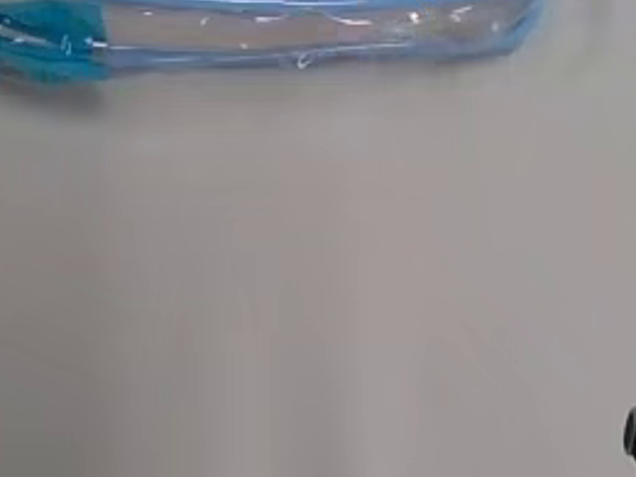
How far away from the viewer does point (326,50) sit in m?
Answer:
0.255
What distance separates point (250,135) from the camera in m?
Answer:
0.253
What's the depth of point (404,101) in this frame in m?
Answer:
0.265
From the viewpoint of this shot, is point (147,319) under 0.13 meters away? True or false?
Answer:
False
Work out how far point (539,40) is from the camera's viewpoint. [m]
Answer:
0.283
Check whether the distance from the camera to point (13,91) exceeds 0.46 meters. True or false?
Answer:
False
